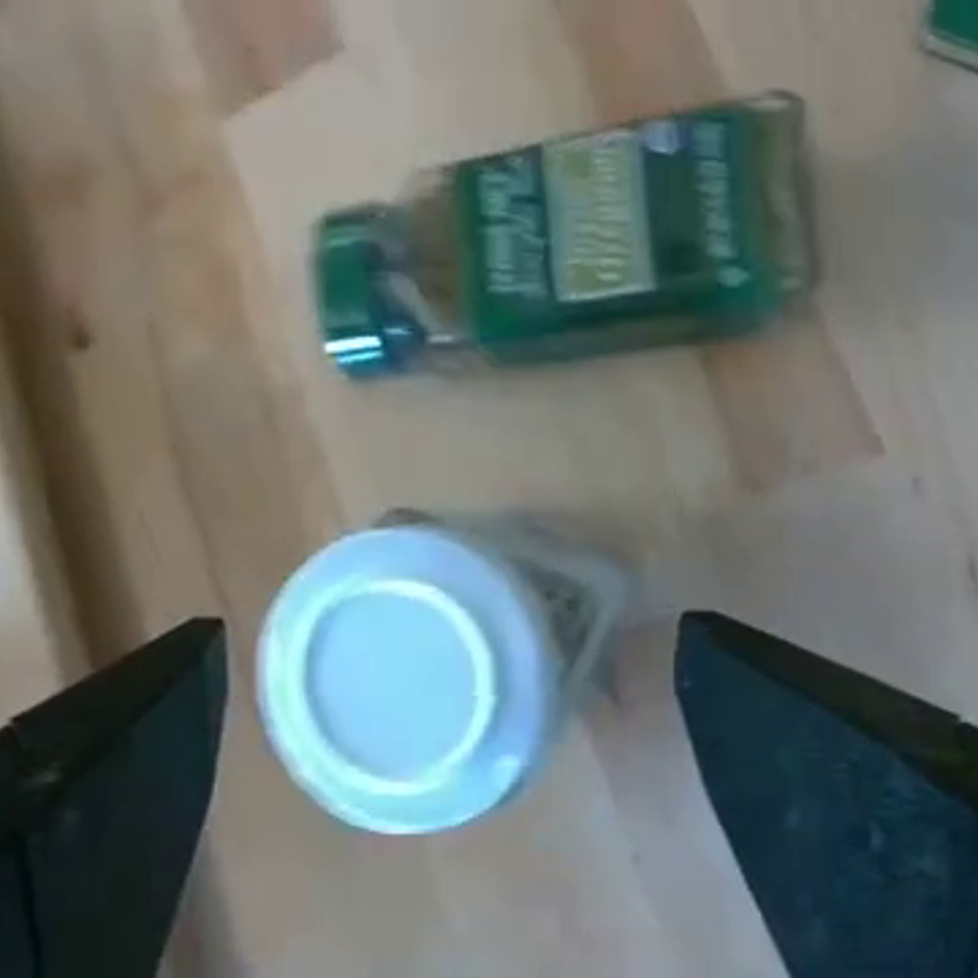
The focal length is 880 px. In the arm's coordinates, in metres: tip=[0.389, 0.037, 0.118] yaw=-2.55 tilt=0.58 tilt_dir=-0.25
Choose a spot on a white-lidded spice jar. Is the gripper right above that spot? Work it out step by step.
White-lidded spice jar: pixel (444, 620)
Going straight down, the gripper lands at: (492, 639)
Offset right in the image ≈ -0.008 m
Offset up in the image ≈ 0.003 m
Image right, in the arm's axes = (cos(yaw), sin(yaw)) = (cos(-2.55), sin(-2.55)) = (-0.830, -0.558)
Image up, in the arm's axes = (-sin(yaw), cos(yaw)) = (0.558, -0.830)
Move = offset right × image right + offset up × image up = -0.008 × (-0.830, -0.558) + 0.003 × (0.558, -0.830) = (0.008, 0.002) m
New position = tip + move = (0.389, 0.037) + (0.008, 0.002) = (0.397, 0.039) m
Length of the move = √(0.008² + 0.002²) = 0.008 m
Lined up (within 0.02 m)? 0.008 < 0.02, so yes
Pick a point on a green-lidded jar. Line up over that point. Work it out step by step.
Green-lidded jar: pixel (615, 240)
Going straight down, the gripper lands at: (492, 639)
Offset right in the image ≈ 0.009 m
Offset up in the image ≈ 0.077 m
Image right, in the arm's axes = (cos(yaw), sin(yaw)) = (cos(-2.55), sin(-2.55)) = (-0.830, -0.558)
Image up, in the arm's axes = (-sin(yaw), cos(yaw)) = (0.558, -0.830)
Move = offset right × image right + offset up × image up = 0.009 × (-0.830, -0.558) + 0.077 × (0.558, -0.830) = (0.035, -0.069) m
New position = tip + move = (0.389, 0.037) + (0.035, -0.069) = (0.424, -0.032) m
Length of the move = √(0.035² + (-0.069)²) = 0.077 m
Lined up to begin with (within 0.02 m)? 0.077 ≥ 0.02, so no
